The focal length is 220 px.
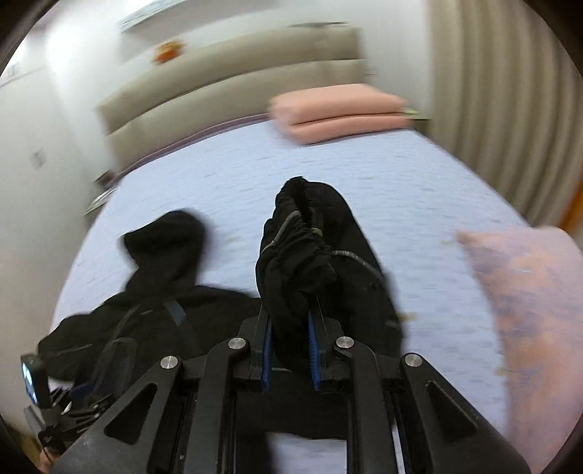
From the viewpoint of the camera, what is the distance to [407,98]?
4.259 ft

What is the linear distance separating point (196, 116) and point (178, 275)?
113.6cm

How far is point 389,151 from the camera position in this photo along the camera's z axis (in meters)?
0.73

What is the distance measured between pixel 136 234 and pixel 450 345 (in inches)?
29.31

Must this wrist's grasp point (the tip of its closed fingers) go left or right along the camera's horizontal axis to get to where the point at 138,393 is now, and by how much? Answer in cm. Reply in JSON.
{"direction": "left", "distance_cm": 5.0}

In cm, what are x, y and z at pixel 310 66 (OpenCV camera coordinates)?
(10.5, -104.0, 103.0)

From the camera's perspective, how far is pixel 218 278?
45.9 cm

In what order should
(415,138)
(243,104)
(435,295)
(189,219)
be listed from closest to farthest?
(435,295)
(189,219)
(415,138)
(243,104)

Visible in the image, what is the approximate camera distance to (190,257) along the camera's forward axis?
1.525 ft

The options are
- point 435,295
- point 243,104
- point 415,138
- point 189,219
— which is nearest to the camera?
point 435,295

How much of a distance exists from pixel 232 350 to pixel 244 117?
1.39m

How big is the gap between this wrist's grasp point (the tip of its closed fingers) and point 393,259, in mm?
351

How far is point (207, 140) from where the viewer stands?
1194 mm

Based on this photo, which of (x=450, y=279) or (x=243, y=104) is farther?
(x=243, y=104)

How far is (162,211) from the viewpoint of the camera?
0.70 metres

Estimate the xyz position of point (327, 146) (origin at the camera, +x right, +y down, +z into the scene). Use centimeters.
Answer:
(13.6, -37.3, 82.2)

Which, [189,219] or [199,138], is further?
[199,138]

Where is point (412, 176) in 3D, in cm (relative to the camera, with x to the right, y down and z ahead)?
(37.4, -20.2, 60.6)

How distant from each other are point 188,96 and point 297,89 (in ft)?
2.19

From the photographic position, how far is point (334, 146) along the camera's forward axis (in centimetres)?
81.6

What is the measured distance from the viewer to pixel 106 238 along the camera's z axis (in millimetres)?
679

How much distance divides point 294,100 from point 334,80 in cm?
49.0

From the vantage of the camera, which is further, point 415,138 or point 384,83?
point 384,83

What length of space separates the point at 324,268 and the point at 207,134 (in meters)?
1.40

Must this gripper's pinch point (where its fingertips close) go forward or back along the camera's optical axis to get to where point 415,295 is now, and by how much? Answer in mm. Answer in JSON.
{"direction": "forward", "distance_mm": 222}

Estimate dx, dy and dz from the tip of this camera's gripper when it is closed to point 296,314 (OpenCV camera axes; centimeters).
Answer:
(0.1, -0.4, -3.5)

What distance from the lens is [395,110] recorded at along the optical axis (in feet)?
2.73
